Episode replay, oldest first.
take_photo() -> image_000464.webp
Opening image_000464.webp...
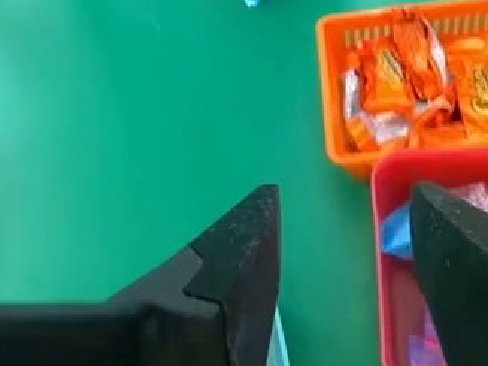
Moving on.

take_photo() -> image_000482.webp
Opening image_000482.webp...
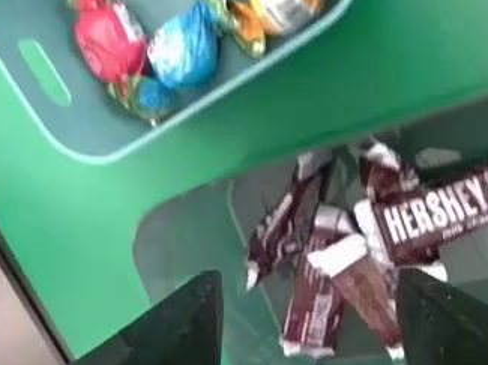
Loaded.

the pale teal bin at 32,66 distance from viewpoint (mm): 228
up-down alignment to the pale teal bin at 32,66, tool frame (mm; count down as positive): -37
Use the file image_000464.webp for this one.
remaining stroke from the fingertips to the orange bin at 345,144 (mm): 194
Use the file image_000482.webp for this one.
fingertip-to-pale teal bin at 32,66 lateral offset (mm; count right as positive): -122
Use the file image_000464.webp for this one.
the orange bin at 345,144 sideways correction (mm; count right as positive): +20
